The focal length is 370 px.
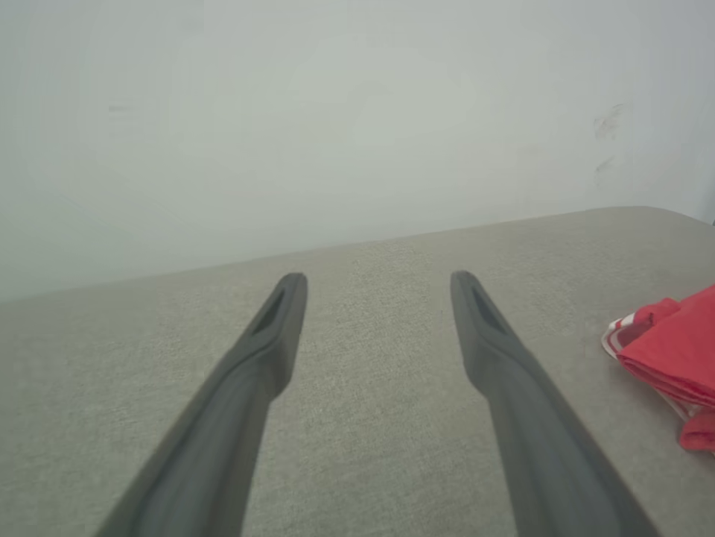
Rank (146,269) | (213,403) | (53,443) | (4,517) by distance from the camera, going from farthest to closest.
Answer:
1. (146,269)
2. (53,443)
3. (4,517)
4. (213,403)

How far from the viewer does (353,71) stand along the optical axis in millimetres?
524

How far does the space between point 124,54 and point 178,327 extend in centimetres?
36.2

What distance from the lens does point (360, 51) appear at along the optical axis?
1.683 ft

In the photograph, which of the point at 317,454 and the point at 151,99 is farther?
the point at 151,99

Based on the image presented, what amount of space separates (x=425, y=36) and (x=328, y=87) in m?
0.17

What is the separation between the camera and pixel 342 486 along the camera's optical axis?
20.2 cm

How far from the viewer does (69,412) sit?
25.6 cm

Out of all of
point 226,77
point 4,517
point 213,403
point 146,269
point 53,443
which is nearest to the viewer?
point 213,403

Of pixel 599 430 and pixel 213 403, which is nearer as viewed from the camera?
pixel 213 403

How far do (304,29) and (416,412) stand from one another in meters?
0.49

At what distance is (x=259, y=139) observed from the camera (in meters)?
0.54

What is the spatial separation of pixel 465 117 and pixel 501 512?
57.5 cm

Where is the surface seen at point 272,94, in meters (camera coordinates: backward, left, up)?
(-0.515, 0.118, 0.244)

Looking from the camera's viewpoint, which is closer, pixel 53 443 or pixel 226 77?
pixel 53 443

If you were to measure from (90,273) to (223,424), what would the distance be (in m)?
0.63

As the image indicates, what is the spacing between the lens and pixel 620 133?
0.69m

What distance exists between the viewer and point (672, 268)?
1.222ft

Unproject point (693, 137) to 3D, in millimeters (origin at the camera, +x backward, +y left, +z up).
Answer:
(-751, -785, 306)

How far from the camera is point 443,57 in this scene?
0.54m

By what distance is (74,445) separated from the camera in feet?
0.76

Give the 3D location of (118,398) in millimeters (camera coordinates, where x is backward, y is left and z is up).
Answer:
(-263, 161, -88)

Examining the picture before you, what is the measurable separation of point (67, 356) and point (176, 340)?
8.3 cm
